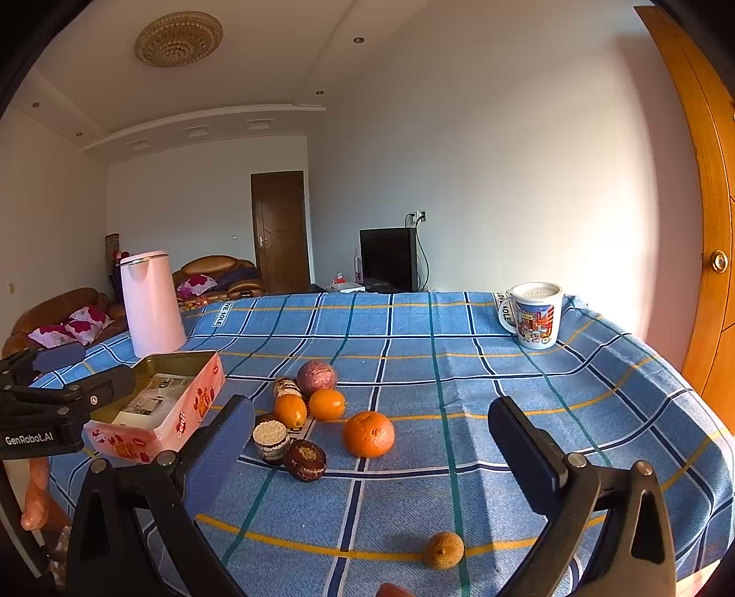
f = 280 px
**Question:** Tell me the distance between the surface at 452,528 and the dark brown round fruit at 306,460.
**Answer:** 127 millimeters

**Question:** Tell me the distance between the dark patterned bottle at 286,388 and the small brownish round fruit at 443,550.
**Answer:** 235 millimeters

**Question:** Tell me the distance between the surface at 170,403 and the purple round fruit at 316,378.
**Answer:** 220 millimeters

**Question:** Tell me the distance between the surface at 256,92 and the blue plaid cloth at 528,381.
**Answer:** 3865 millimeters

